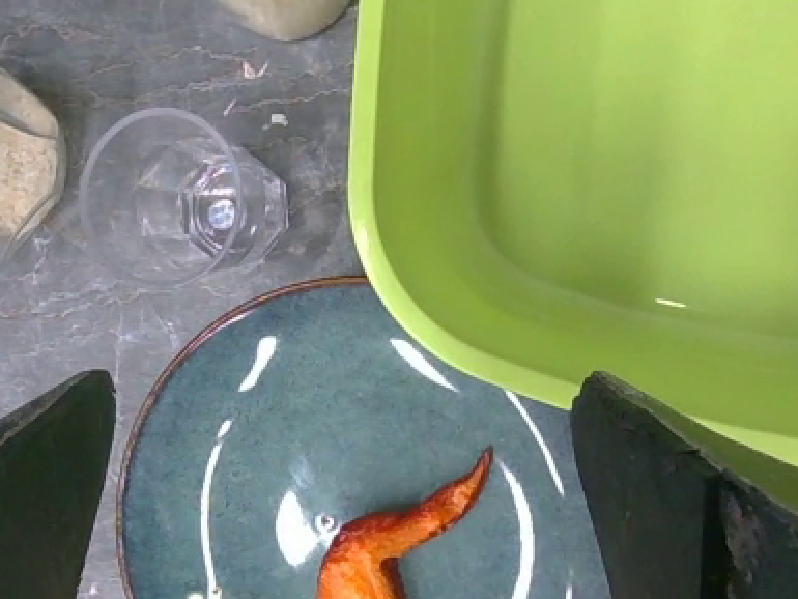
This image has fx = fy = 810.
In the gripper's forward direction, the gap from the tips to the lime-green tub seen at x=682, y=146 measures 151 millimeters.
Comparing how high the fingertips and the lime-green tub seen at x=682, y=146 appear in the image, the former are lower.
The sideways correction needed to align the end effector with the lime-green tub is 128 millimeters to the right.
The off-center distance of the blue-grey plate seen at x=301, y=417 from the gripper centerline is 17 millimeters to the left.
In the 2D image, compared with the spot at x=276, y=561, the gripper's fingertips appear higher.
